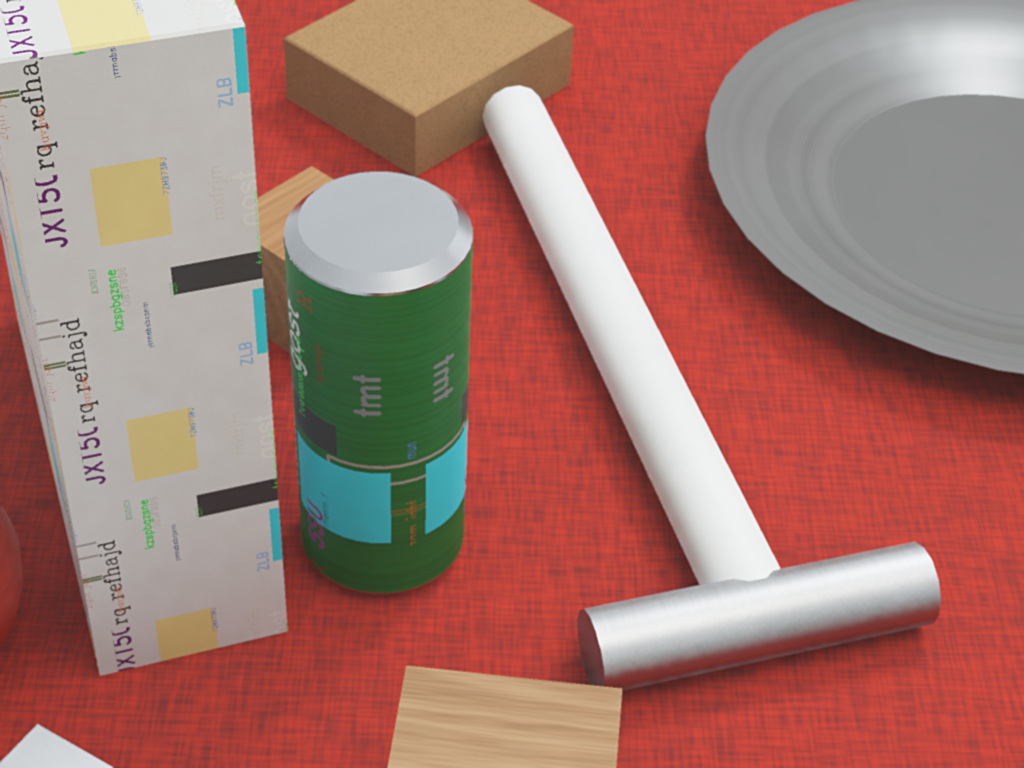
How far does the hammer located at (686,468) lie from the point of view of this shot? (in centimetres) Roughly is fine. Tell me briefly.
About 62 cm.
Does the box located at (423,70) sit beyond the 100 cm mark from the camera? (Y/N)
N
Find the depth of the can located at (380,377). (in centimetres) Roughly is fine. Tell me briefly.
The can located at (380,377) sits about 54 cm away.
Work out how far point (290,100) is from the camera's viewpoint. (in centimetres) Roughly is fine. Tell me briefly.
Its depth is about 80 cm.
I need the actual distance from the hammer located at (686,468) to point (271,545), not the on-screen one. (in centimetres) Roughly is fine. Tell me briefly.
Roughly 14 cm in a straight line.
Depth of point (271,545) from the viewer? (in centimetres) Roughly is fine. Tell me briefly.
Roughly 56 cm from the viewpoint.
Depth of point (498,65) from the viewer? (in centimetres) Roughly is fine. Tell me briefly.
Somewhere near 77 cm.
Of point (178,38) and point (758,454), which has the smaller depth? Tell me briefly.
Should be point (178,38).
